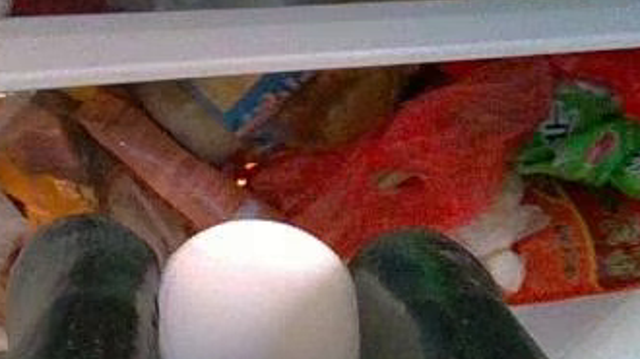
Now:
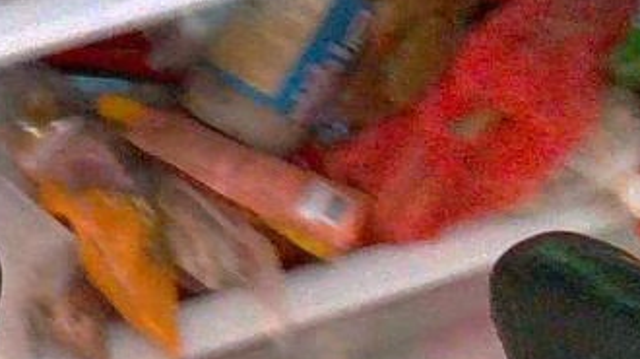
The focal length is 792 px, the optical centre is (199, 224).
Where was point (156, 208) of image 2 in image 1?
[101, 201]
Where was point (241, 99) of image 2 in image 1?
[194, 106]
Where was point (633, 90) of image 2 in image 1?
[523, 177]
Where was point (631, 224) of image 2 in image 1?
hidden
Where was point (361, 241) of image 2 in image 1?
hidden
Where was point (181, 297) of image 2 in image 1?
hidden
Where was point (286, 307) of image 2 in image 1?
hidden
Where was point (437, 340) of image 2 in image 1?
hidden
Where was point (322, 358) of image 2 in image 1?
hidden
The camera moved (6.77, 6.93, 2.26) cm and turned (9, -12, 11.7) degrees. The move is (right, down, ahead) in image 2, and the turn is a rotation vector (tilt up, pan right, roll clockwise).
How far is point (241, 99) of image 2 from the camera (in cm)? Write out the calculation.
Match in image 1: (194, 106)
Lens distortion: small
With the camera's turn undone = (194, 106) rotated by (-9, 12, -11.7) degrees = (349, 216)
Parallax in y = 216 - 99 = 117 px
Pixels from centre = 216 - 224 = -8 px
Depth = (focal length * move down - pixels from centre * move ahead) / parallax = (792 * 6.93 - (-8) * 2.26) / 117 = (5488.56 - (-18.08)) / 117 = 5506.64 / 117 = 47.1 cm
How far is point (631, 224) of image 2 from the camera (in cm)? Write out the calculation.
Match in image 1: hidden, so can't triangulate
Estimated depth: about 44.7 cm
